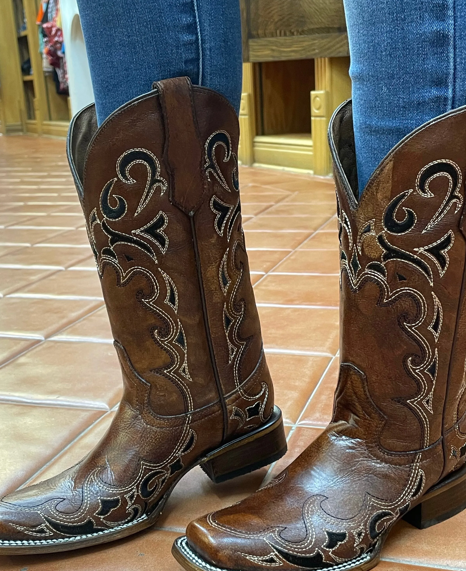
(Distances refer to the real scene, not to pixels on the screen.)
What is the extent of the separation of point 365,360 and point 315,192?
2.08 m

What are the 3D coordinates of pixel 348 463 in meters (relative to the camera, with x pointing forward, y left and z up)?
(0.63, -0.11, -0.17)

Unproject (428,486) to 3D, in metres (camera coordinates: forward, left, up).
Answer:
(0.64, -0.20, -0.20)

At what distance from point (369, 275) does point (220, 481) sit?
1.06ft

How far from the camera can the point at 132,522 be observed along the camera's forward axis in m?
0.68

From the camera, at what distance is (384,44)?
1.65 ft

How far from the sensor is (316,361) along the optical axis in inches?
44.3

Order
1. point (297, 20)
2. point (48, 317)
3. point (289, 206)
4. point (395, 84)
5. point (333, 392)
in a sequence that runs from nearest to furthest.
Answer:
point (395, 84)
point (333, 392)
point (48, 317)
point (289, 206)
point (297, 20)

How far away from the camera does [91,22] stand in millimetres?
587

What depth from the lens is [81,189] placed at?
63 cm

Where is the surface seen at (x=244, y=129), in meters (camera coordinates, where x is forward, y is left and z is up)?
(3.37, -0.06, 0.84)

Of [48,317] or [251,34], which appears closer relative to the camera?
[48,317]

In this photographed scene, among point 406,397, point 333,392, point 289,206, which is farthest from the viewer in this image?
point 289,206

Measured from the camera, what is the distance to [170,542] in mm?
679

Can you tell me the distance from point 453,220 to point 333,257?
123cm

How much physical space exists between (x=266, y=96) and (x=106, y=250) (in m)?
2.85

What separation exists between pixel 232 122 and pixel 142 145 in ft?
0.33

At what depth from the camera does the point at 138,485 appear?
2.20ft

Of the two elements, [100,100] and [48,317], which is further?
[48,317]

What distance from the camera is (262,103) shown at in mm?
3325

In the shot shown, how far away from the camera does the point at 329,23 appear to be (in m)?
2.71

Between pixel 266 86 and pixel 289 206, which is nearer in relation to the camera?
pixel 289 206

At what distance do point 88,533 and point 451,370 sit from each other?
401 millimetres
